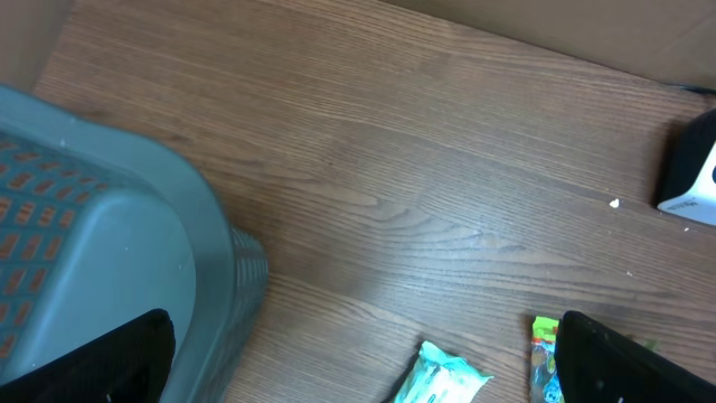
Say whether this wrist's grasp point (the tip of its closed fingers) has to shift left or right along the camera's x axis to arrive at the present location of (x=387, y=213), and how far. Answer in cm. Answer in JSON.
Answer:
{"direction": "right", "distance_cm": 3.5}

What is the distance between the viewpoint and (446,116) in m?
0.460

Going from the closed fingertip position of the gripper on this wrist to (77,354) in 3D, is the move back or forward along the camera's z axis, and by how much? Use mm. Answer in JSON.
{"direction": "back", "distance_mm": 26}

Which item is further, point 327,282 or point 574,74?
point 574,74

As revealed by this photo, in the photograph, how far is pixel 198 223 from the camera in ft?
0.542

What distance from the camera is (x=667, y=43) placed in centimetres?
40.3

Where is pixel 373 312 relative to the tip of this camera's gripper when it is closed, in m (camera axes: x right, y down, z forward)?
(0.016, 0.096, 0.335)

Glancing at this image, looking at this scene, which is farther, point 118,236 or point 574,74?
point 574,74

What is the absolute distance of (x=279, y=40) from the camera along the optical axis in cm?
47.6

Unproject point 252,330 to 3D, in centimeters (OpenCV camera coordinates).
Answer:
(-12.8, 15.2, 43.0)

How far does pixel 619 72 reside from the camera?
1.522ft

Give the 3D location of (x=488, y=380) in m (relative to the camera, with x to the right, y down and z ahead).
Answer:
(0.149, 0.205, 0.419)

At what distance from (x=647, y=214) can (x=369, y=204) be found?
34.0cm

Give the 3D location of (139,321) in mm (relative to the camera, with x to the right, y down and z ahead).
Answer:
(-51, 27, 83)

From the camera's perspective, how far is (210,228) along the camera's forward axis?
0.165 meters

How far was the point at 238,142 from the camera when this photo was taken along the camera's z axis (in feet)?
1.507

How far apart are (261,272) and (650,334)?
0.455 meters

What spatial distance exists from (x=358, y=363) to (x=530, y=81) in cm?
41.1

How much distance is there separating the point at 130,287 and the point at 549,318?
1.621ft

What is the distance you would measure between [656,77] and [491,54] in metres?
0.209

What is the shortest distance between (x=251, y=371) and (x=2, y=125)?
13.59 inches

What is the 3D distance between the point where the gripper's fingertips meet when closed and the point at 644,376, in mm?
60

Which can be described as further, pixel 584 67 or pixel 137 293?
pixel 584 67

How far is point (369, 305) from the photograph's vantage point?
0.432 metres

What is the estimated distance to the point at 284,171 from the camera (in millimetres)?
454
